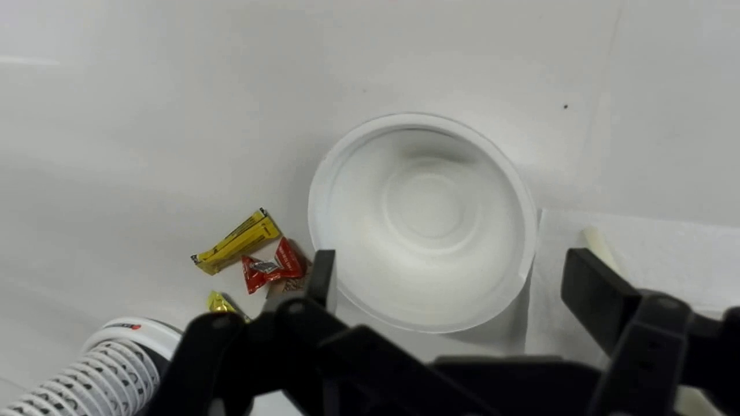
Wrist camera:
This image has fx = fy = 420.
How much distance separates the camera from point (461,214) in cm? Tell me briefly.
Answer:
It's 31.6 centimetres away.
How far is point (288,258) from the red twist wrapper seen at (289,262) in cm? Tell me briefly.
Answer:
They're about 0.4 centimetres apart.
What is the Euclidean distance between point (461,214) and point (615,212) in cm? Tell me briefly.
Answer:
About 10.1 centimetres apart.
Need to know if point (422,129) is further from the camera than the red twist wrapper seen at (289,262). Answer yes or no.
Answer:
No
Depth estimate for point (208,366), please. In cm, please. Tell me briefly.
Answer:
Maybe 9.1 centimetres.
How far does point (596,242) lie from the point of view of this shot in cm? Tell me briefly.
Answer:
Roughly 28.7 centimetres from the viewpoint.
Depth reading at point (433,372) in cm? Tell me briefly.
Answer:
Looks like 8.3 centimetres.
